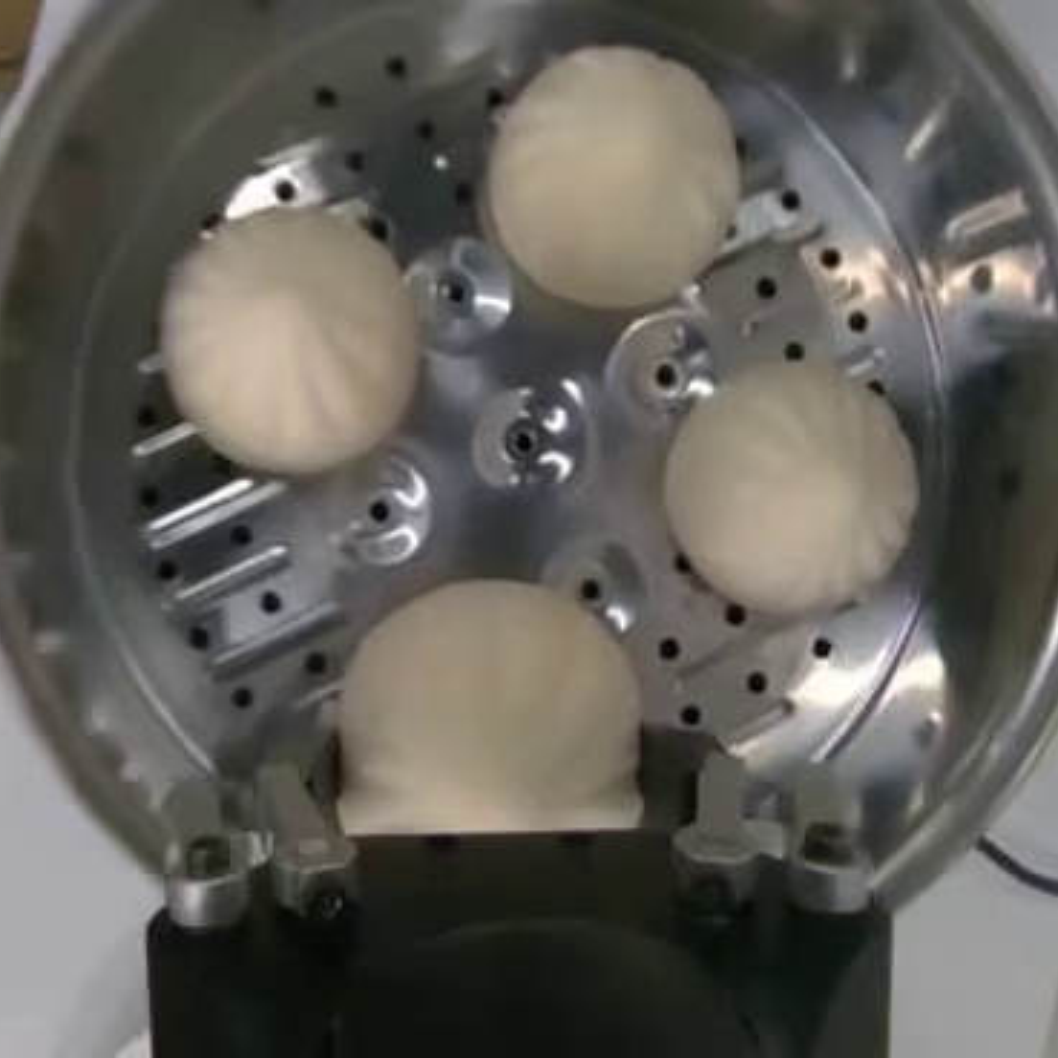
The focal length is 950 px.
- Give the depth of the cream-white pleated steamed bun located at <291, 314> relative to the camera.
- About 0.250 meters
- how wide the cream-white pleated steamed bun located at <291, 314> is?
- About 0.070 meters
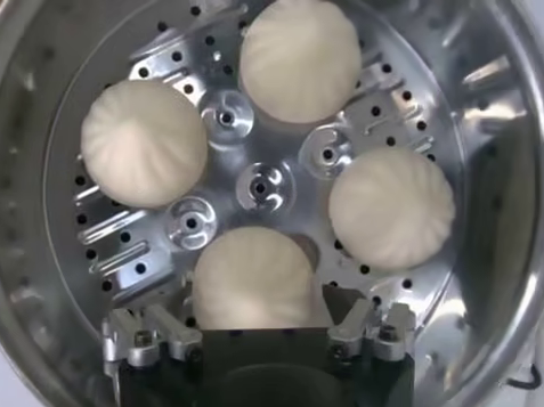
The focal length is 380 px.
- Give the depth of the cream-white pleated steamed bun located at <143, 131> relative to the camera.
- About 0.199 meters
